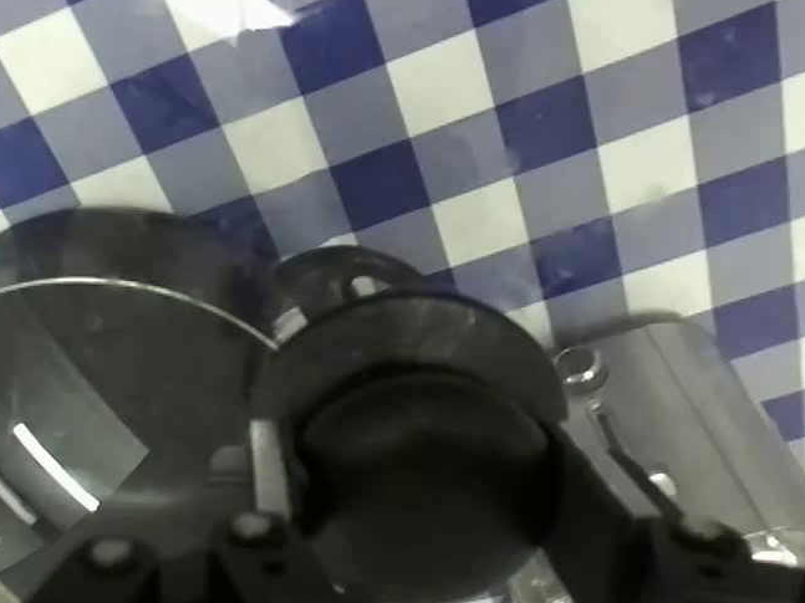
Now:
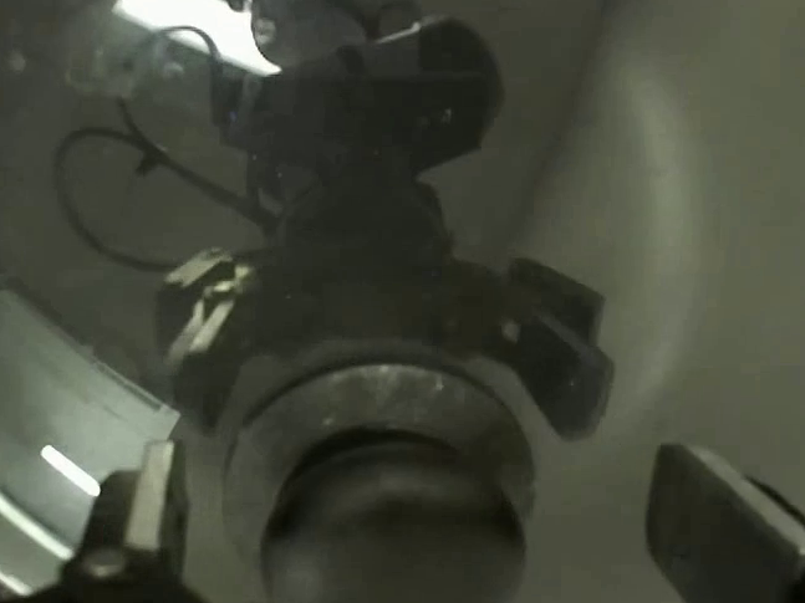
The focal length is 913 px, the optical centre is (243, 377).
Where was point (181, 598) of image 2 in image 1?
on the gripper
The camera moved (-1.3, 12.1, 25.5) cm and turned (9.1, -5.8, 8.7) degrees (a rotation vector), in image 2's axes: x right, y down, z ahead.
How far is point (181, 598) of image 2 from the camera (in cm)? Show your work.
Same point in image 1: it moves with the camera, so can't triangulate
Estimated depth ~ 11.2 cm
